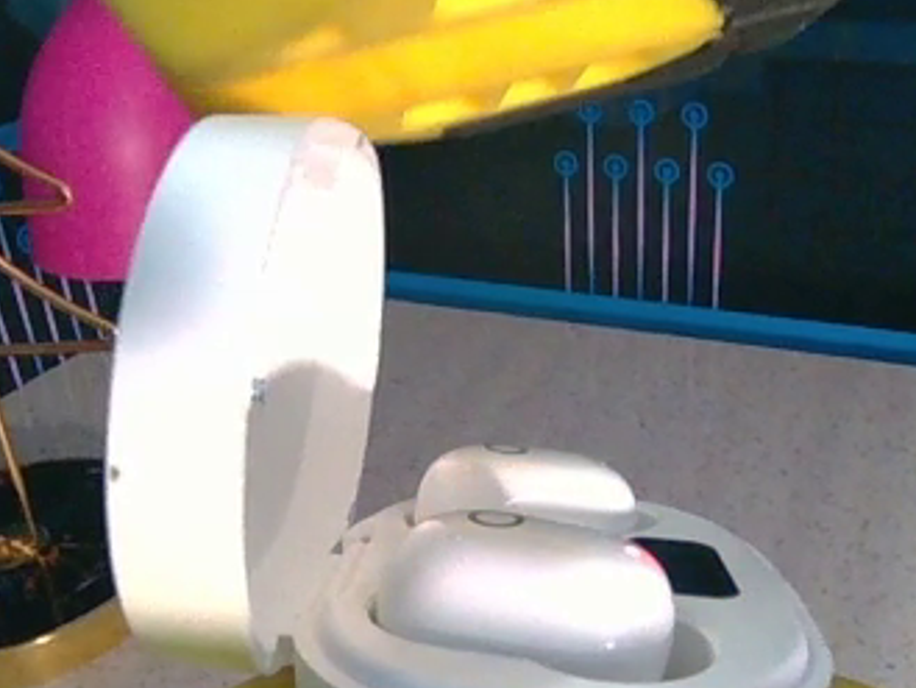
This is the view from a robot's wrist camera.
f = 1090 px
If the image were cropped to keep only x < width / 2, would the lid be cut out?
no
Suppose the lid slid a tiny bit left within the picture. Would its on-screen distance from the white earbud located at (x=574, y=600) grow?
yes
